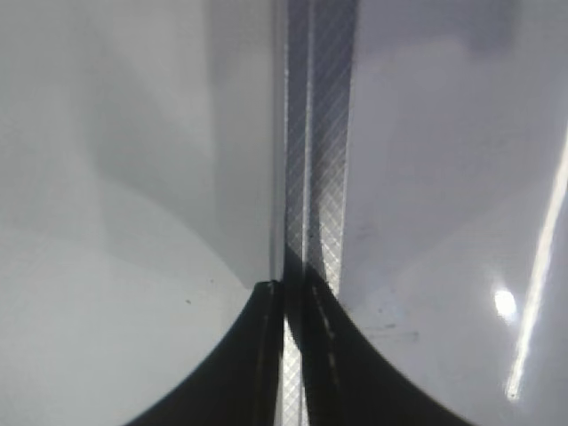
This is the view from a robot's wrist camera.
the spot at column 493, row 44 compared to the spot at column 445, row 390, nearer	The spot at column 493, row 44
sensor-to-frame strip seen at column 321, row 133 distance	10.9cm
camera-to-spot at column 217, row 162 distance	10.9cm
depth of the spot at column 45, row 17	9.2cm
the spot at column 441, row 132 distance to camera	11.3cm
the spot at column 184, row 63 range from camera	9.9cm
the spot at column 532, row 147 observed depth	11.8cm
